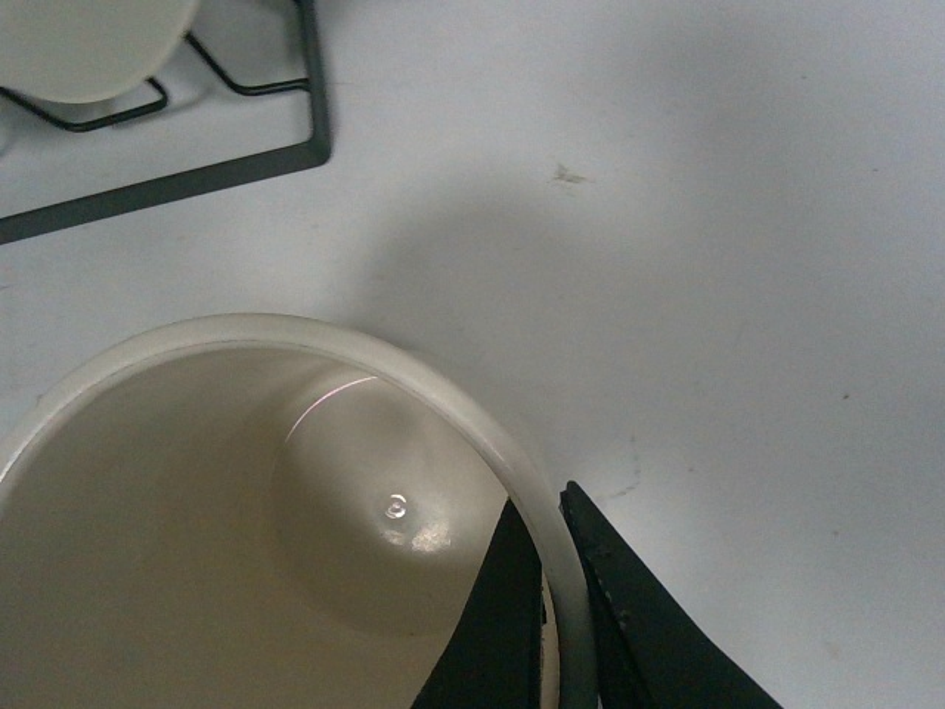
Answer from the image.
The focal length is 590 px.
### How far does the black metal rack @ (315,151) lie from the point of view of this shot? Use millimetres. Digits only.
197

